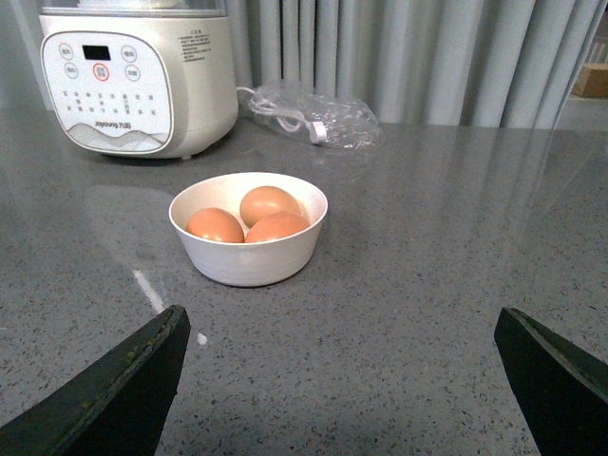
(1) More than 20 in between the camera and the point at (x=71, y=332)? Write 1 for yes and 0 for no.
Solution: 0
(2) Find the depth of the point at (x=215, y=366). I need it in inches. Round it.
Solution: 8 in.
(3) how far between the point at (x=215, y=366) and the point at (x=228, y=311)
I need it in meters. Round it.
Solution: 0.05 m.
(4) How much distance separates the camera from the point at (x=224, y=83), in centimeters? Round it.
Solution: 50 cm.
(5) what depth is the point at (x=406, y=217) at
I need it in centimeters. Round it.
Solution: 38 cm.
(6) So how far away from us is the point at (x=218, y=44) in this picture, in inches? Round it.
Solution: 18 in.
